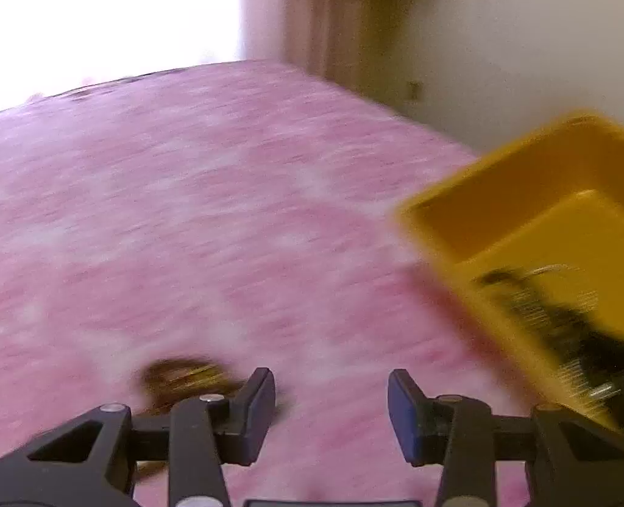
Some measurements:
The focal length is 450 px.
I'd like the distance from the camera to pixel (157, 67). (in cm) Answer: 171.8 cm
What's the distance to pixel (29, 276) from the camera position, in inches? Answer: 14.3 in
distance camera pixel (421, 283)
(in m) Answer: 0.347 m
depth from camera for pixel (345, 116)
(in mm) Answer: 734 mm
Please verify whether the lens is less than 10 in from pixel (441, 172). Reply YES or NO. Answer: NO
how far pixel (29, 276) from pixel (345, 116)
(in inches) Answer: 21.5 in
